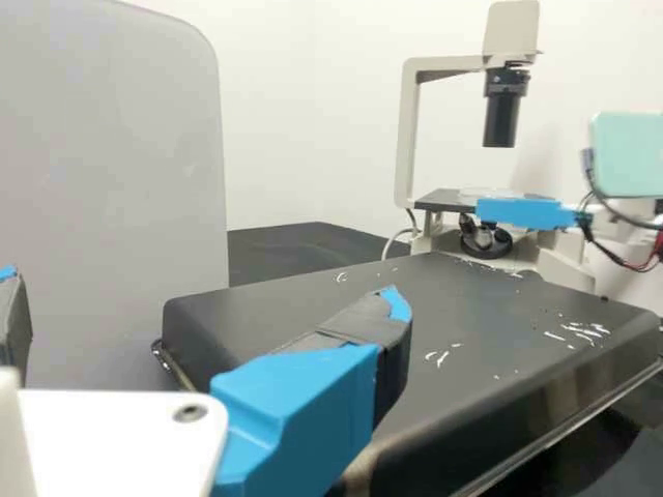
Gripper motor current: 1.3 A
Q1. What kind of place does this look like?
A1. A lab-like room with white walls

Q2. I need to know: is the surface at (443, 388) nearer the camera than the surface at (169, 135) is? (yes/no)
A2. Yes

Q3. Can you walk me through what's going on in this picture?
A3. A gripper with blue fingers, partly wrapped in dark tape, reaches in over a large black surface marked with white flecks. A microscope stands behind it against a white wall, and a tall pale panel fills the left side. On the right, another blue part with wires and a pale green piece comes into view.

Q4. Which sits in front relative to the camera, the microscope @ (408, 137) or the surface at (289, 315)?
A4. The surface at (289, 315)

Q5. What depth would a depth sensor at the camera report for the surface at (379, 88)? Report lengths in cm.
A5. About 98.8 cm

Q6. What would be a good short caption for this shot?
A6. Blue robot gripper near a lab microscope

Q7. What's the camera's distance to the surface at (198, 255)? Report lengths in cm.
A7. About 39.6 cm

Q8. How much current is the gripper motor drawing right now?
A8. The gripper motor is drawing 1.3 A.

